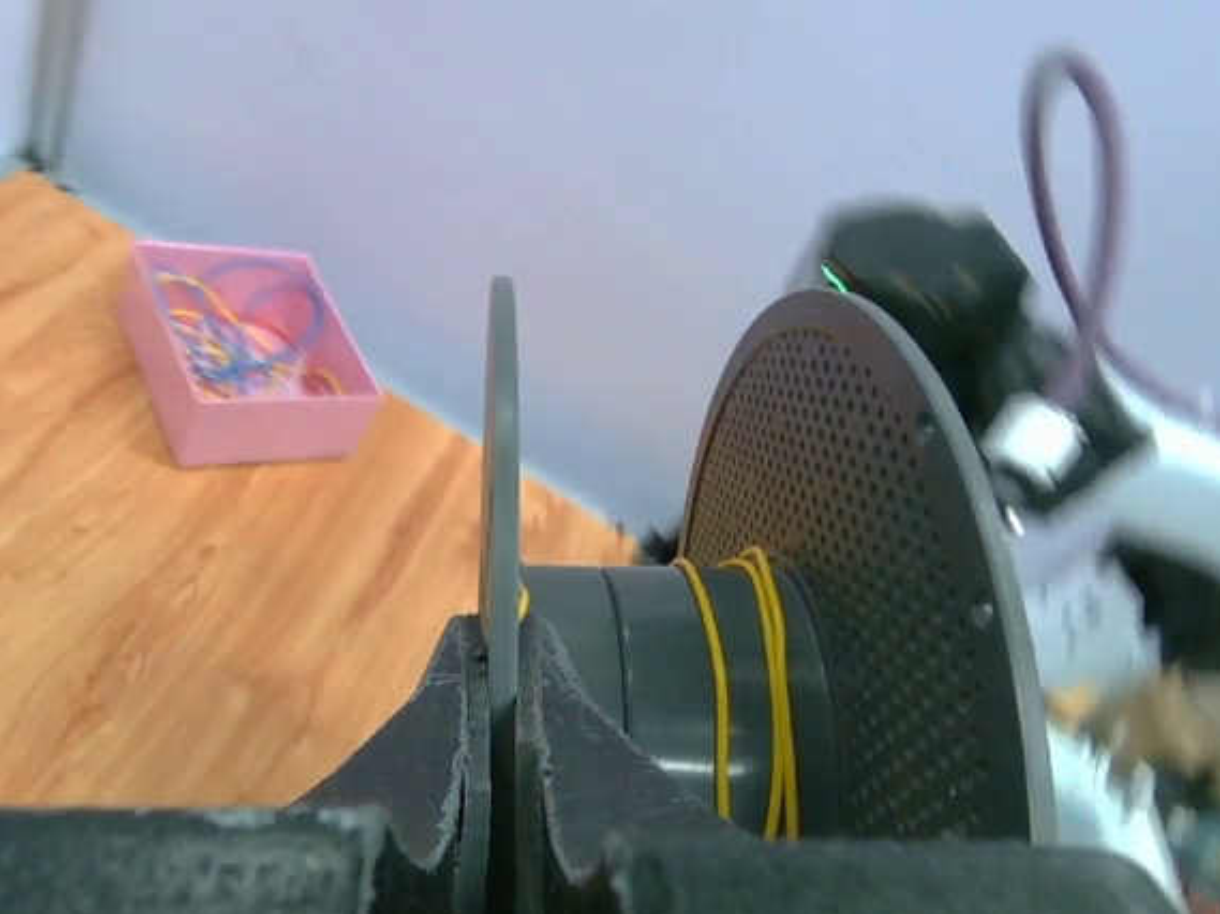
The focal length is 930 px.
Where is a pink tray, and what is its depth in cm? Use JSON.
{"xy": [226, 430], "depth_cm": 67.3}
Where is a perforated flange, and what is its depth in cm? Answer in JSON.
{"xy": [839, 477], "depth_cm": 16.2}
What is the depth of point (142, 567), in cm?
61.9
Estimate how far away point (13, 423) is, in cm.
64.3
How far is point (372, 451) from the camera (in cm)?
79.4
